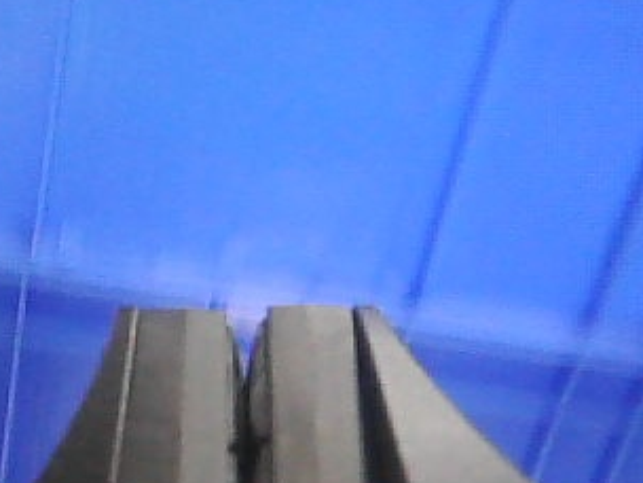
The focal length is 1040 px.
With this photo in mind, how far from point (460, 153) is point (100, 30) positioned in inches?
4.98

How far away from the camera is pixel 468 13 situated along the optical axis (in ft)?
1.081

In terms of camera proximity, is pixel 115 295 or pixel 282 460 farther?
pixel 115 295

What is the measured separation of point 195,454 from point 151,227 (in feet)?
0.898

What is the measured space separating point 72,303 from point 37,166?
5.4cm

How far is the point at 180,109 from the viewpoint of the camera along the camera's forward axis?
33.8 cm

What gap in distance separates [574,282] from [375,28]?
4.79 inches

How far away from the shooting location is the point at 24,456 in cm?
40.2

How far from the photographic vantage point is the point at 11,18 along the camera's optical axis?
317 mm

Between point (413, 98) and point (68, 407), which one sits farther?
point (68, 407)

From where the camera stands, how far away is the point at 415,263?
376 millimetres

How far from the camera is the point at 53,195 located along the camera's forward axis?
35.0 cm

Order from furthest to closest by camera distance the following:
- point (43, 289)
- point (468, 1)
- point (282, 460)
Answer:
point (43, 289), point (468, 1), point (282, 460)

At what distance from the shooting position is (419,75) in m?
0.339

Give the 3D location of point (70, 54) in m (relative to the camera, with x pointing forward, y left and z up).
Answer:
(0.325, 0.080, 0.059)

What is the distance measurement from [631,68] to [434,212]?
0.262ft

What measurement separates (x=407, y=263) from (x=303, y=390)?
0.903 feet

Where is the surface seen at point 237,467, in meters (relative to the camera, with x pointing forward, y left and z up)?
(0.092, 0.007, -0.019)

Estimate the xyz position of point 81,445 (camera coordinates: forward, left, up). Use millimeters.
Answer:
(92, 21, -17)

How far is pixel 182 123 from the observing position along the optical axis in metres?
0.341

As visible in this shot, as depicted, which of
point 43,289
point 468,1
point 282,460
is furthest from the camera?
point 43,289

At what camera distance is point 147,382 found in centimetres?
9.9

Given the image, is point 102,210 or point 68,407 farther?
point 68,407
